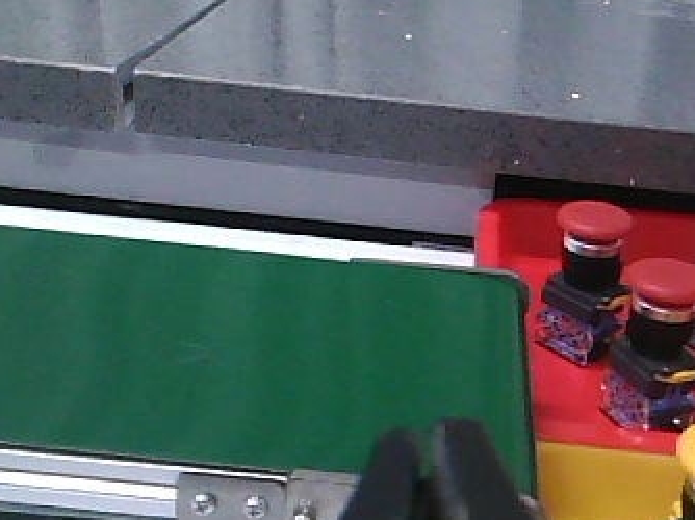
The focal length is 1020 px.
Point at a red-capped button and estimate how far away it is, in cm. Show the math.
Position in the image: (587, 219)
Endpoints: (558, 221), (631, 221)
Size in the image = 631 − 558 = 73 px
True size ≈ 3.5 cm
Depth = focal length × true size ÷ size in the image = 1020 × 3.5 ÷ 73 = 48.9 cm
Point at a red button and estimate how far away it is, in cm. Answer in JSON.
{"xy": [666, 281], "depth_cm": 43.6}
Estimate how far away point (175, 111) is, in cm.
60.1
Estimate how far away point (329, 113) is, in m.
0.594
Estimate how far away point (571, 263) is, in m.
0.501
